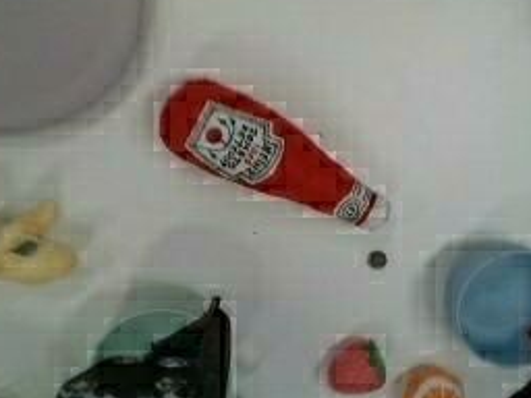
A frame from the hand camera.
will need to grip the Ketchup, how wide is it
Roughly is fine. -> Approx. 0.06 metres.
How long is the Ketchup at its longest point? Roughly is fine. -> Approx. 0.21 metres.
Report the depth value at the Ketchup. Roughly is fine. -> Approx. 0.54 metres.
